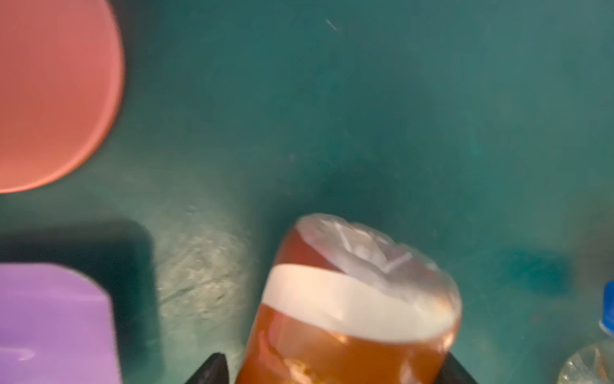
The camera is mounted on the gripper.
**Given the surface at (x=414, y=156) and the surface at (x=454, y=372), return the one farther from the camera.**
The surface at (x=414, y=156)

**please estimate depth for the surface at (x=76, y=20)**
Roughly 10.6 cm

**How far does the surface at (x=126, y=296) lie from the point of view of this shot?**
Roughly 12.0 cm

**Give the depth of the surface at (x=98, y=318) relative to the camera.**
Roughly 11.2 cm

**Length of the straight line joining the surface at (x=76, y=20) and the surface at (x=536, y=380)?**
Roughly 25.2 cm

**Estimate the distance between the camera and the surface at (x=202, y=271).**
Roughly 12.0 cm

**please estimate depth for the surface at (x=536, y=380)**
Roughly 13.0 cm

